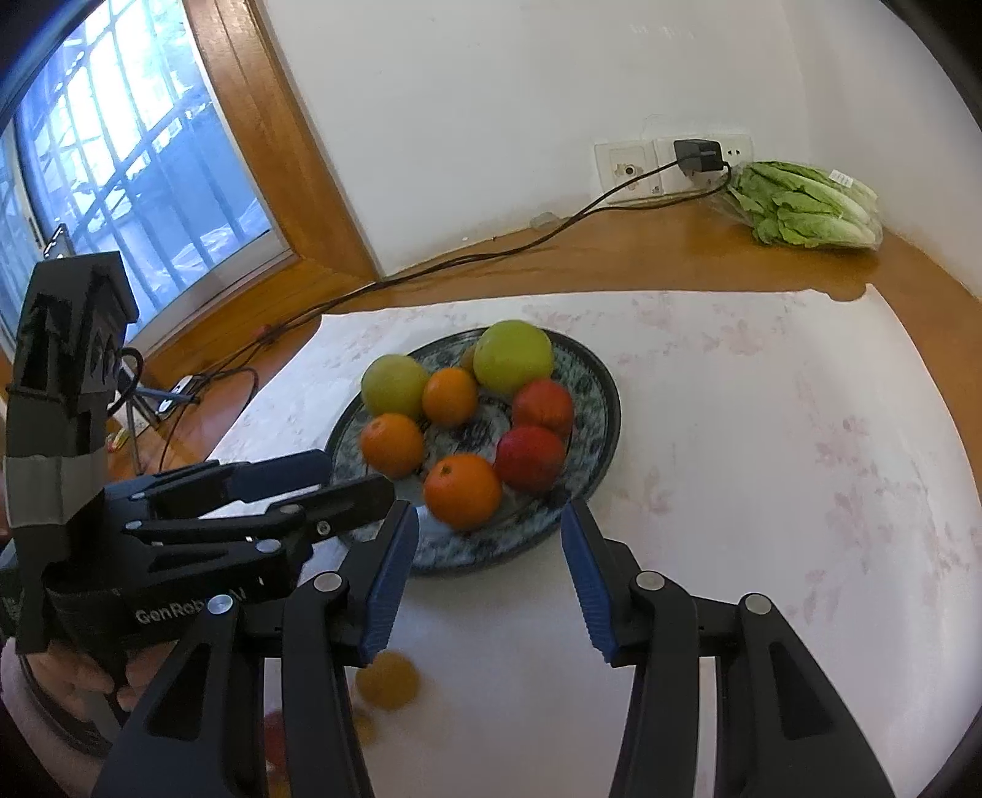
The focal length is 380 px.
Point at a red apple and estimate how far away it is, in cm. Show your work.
Pixel: (544, 402)
Edge pixels: (514, 398), (574, 414)
Size in pixels = sqrt((574 - 514)**2 + (414 - 398)**2) = 62 px
Real size ~ 3.0 cm
Depth = focal length * real size / size in pixels = 380 * 3.0 / 62 = 18.4 cm
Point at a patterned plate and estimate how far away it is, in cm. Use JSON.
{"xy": [523, 522], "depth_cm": 16.2}
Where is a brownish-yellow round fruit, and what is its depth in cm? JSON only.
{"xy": [390, 682], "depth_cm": 12.8}
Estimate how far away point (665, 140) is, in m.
0.379
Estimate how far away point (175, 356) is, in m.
0.505
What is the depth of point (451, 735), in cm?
10.7
